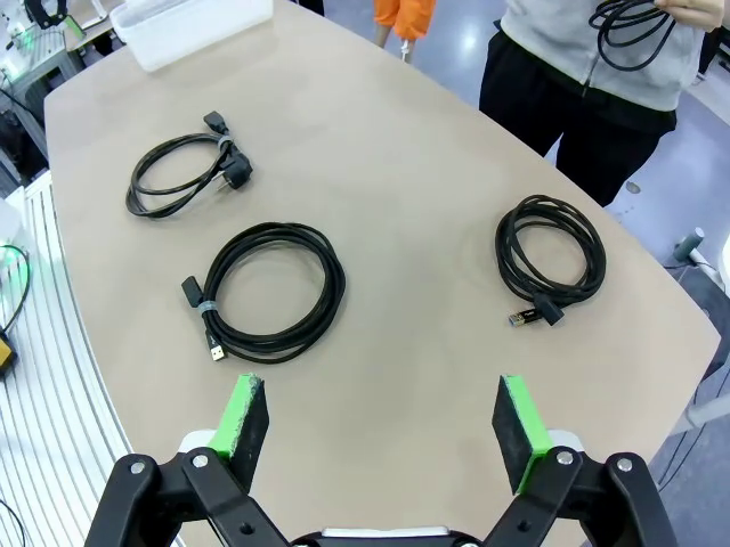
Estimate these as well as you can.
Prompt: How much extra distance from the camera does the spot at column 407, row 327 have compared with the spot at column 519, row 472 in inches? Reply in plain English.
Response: Seen from the camera, the spot at column 407, row 327 lies further off than the spot at column 519, row 472 by about 11.5 in.

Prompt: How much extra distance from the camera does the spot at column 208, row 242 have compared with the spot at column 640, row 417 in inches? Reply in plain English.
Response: Seen from the camera, the spot at column 208, row 242 lies further off than the spot at column 640, row 417 by about 4.4 in.

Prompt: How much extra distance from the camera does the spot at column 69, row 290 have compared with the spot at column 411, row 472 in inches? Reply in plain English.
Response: Seen from the camera, the spot at column 69, row 290 lies further off than the spot at column 411, row 472 by about 10.5 in.

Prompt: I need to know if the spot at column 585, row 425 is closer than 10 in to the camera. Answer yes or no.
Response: no

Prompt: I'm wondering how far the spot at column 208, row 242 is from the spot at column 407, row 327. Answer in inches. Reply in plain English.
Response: The estimated distance from the spot at column 208, row 242 to the spot at column 407, row 327 is 9.7 in.

